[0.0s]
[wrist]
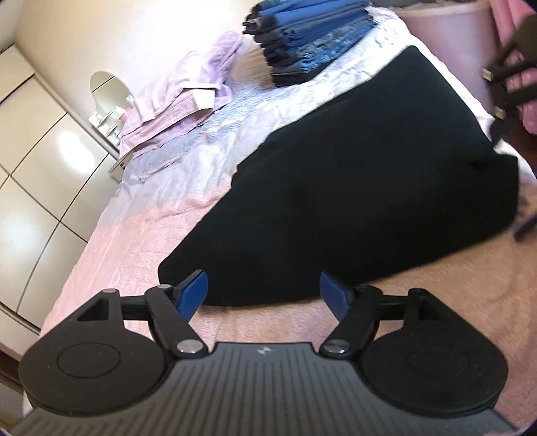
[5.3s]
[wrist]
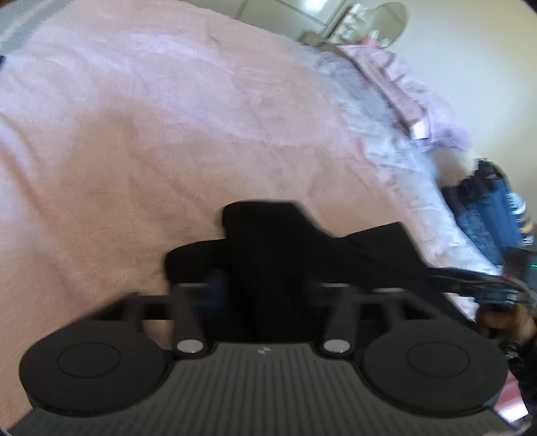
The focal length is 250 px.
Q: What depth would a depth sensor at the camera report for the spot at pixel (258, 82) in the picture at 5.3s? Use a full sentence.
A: The spot at pixel (258, 82) in the picture at 5.3s is at a depth of 470 mm.
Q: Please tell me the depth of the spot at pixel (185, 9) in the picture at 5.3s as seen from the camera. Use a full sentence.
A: The depth of the spot at pixel (185, 9) in the picture at 5.3s is 626 mm.
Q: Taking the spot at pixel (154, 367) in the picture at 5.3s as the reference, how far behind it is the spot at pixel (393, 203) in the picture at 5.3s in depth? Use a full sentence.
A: Along the optical axis, the spot at pixel (393, 203) in the picture at 5.3s lies beyond the spot at pixel (154, 367) in the picture at 5.3s by 382 mm.
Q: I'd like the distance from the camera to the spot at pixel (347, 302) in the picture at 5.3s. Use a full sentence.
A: The camera is separated from the spot at pixel (347, 302) in the picture at 5.3s by 85 mm.
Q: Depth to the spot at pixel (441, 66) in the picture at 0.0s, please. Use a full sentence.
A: Along the camera's viewing axis, the spot at pixel (441, 66) in the picture at 0.0s is 264 mm out.
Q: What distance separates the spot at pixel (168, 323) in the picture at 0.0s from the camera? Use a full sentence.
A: Relative to the camera, the spot at pixel (168, 323) in the picture at 0.0s sits at a depth of 70 mm.
